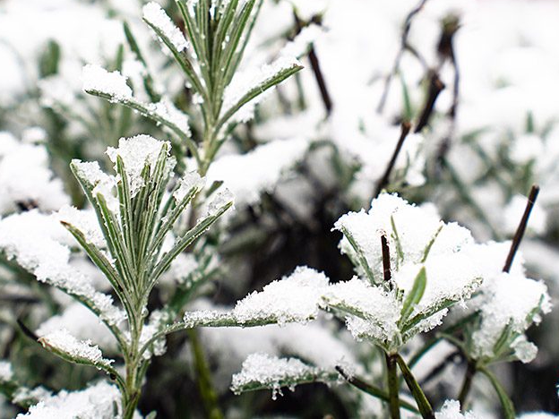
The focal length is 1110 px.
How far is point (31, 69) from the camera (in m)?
0.390
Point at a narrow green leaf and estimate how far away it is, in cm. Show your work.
Pixel: (414, 294)
Edges: (402, 320), (425, 268)
Span in the image = √((425 − 402)² + (320 − 268)²) = 57 px
Actual span ≈ 1.3 cm
Distance from the camera = focal length × actual span ÷ span in the image = 1110 × 1.3 ÷ 57 = 25.3 cm
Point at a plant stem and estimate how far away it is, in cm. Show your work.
Pixel: (521, 227)
Edges: (505, 272), (537, 184)
Span in the image = √((537 − 505)² + (272 − 184)²) = 94 px
Actual span ≈ 2.4 cm
Distance from the camera = focal length × actual span ÷ span in the image = 1110 × 2.4 ÷ 94 = 28.3 cm
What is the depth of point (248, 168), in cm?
30.8
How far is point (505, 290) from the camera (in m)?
0.293
